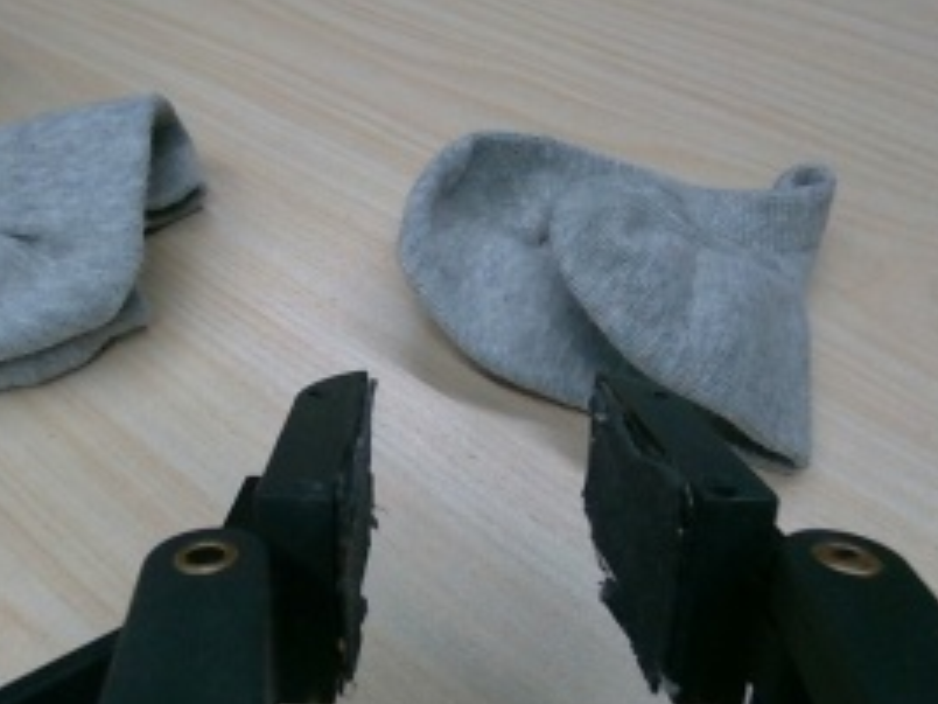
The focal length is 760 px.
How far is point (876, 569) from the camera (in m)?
0.06
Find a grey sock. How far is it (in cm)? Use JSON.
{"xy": [593, 271], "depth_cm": 14.8}
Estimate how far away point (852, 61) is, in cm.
24.3
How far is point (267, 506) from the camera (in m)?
0.07
